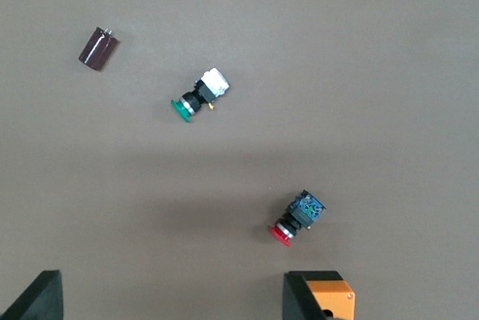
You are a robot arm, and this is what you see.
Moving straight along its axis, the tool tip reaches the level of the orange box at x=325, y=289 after 0.335m.
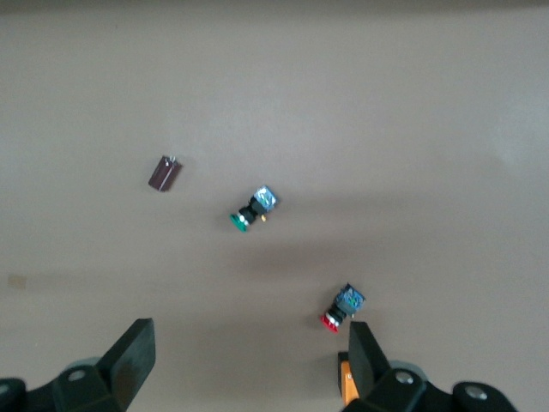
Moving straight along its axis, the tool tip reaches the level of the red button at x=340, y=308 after 0.365m.
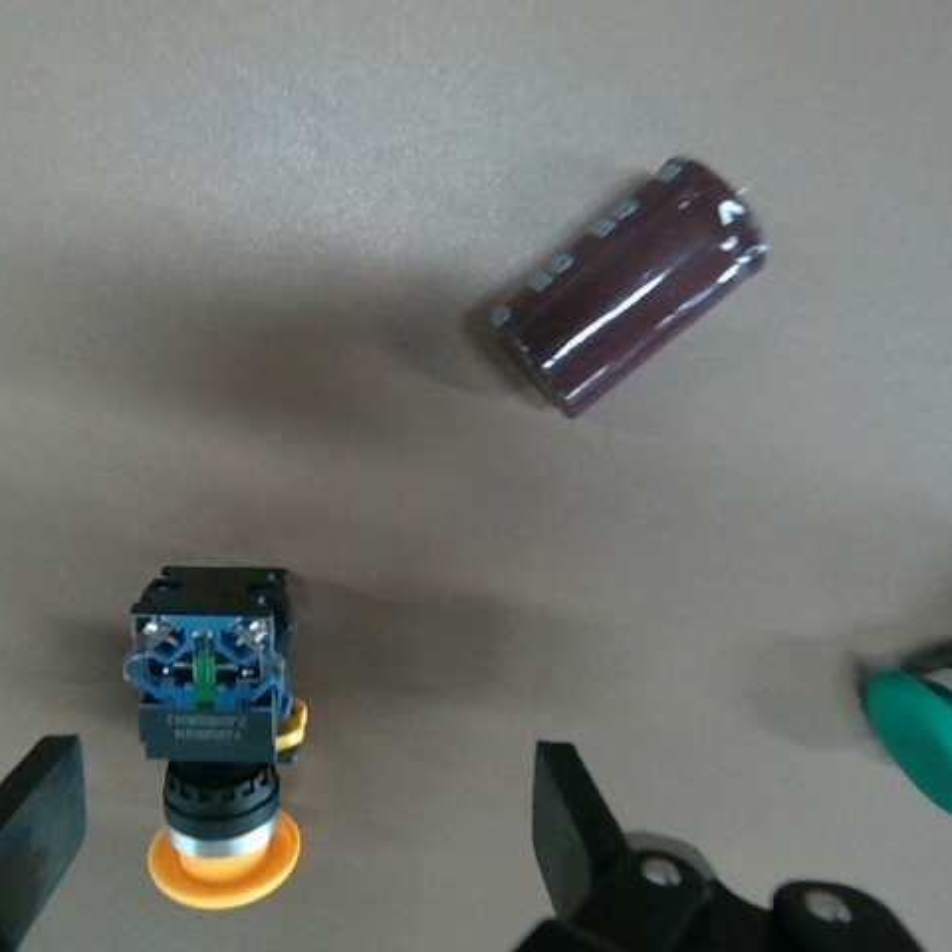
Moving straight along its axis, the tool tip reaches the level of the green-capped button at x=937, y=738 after 0.019m.
